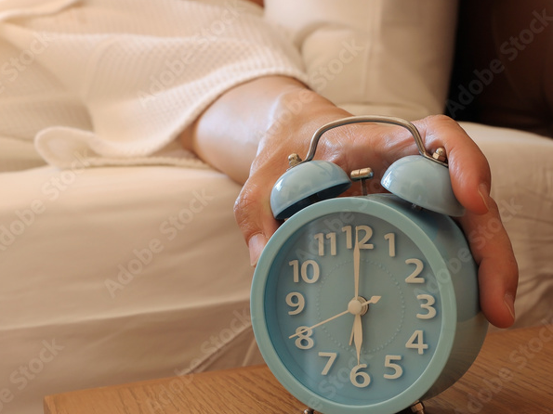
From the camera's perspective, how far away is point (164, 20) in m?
1.05

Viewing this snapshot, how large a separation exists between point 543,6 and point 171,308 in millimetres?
711

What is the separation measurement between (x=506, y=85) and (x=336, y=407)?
78cm

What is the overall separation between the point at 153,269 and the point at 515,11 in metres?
0.71

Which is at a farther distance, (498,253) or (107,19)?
(107,19)

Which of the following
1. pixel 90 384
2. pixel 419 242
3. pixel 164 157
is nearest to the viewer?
pixel 419 242

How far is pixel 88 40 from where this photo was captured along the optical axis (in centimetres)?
97

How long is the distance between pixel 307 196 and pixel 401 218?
7cm

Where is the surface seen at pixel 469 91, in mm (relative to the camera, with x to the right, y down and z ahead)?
(328, -197, 1197)

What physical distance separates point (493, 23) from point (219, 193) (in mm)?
598

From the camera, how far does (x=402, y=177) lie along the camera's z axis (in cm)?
46

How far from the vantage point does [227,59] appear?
933mm

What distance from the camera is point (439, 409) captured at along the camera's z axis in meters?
0.51

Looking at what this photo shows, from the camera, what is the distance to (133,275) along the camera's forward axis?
2.48 ft

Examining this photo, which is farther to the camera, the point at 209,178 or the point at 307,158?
the point at 209,178

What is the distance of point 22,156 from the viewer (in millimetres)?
1009

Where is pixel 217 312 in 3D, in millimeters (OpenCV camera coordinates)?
(-65, 117, 778)

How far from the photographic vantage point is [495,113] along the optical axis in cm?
115

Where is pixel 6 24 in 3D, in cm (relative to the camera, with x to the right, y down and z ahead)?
(-39, -26, 99)

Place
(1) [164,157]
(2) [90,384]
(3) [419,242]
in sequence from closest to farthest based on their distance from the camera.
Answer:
(3) [419,242], (2) [90,384], (1) [164,157]

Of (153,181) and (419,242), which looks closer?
(419,242)

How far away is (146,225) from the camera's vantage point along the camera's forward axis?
30.3 inches

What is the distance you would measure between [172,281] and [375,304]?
0.33 m
